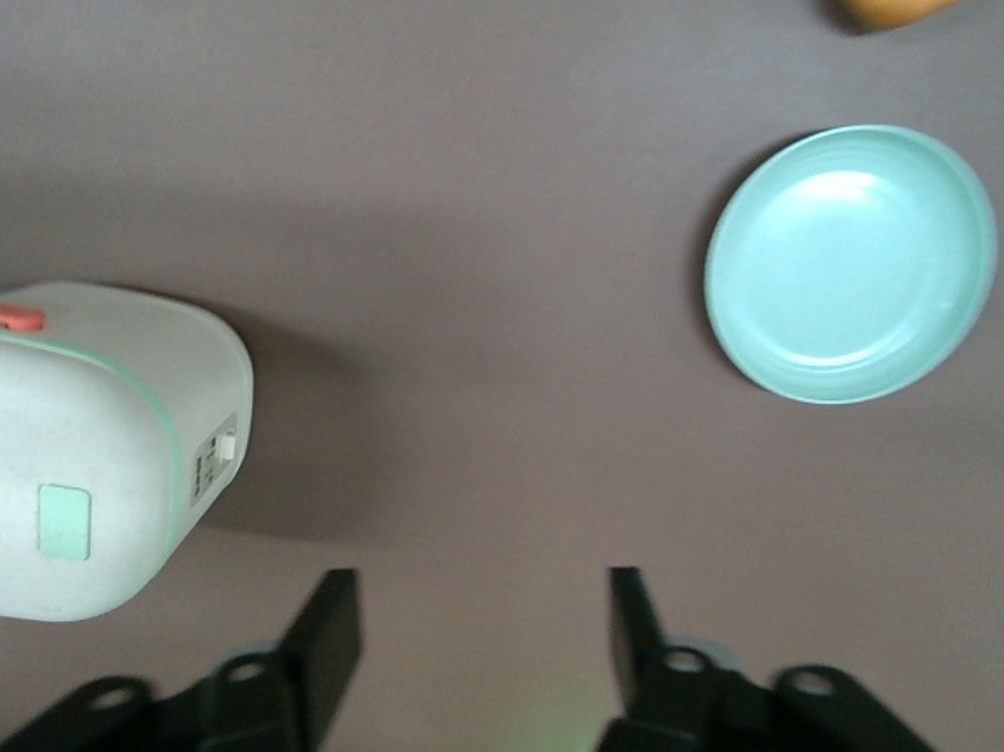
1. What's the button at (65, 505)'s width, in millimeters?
Approximately 25 millimetres
